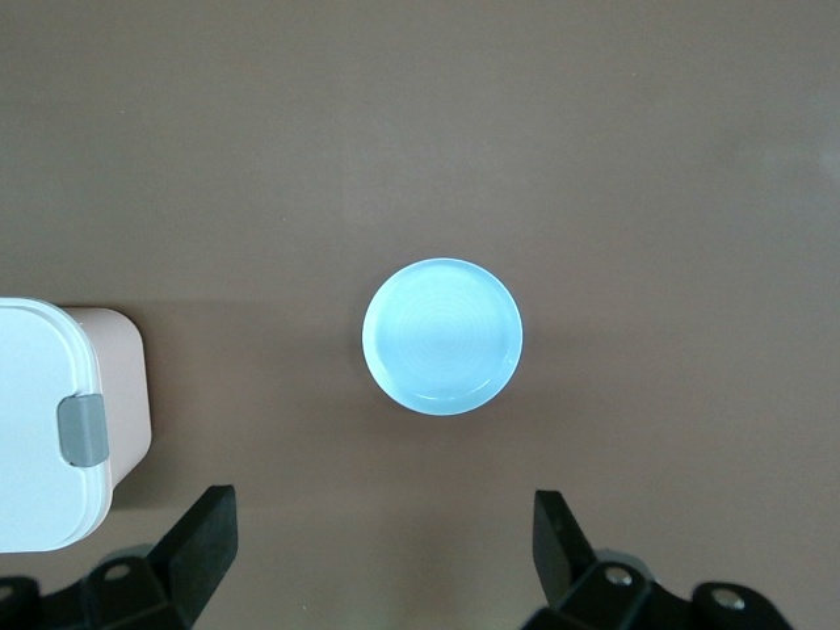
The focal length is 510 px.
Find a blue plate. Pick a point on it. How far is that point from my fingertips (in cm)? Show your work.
Where the fingertips would meet: pixel (389, 501), depth ≈ 16.4 cm
Blue plate: pixel (441, 331), depth ≈ 60.4 cm
Forward = object depth - fingertip depth = 60.4 - 16.4 = 44.0 cm
Right of the fingertips ≈ 3.3 cm
Down from the fingertips ≈ -4.3 cm
Total distance = √(forward² + right² + down²) = √(44.0² + 3.3² + (-4.3)²) = 44.3 cm
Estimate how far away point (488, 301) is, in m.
0.599
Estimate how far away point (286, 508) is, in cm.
63.6
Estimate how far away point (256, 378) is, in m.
0.612
